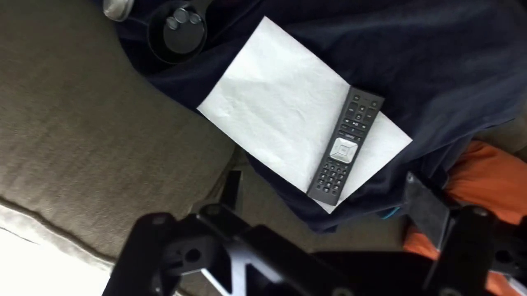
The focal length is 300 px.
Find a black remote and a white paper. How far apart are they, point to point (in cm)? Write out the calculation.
Black remote: pixel (363, 103), depth ≈ 43.5 cm
White paper: pixel (273, 103), depth ≈ 46.0 cm
Gap across the image ≈ 12.9 cm
Depth gap = 46.0 − 43.5 = 2.5 cm
Total distance = √(gap across the image² + depth gap²) = √(12.9² + 2.5²) = 13.1 cm
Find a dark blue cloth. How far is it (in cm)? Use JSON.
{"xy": [432, 52], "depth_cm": 42.0}
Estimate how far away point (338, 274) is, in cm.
7.4
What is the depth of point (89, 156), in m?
0.42
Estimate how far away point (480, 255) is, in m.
0.08
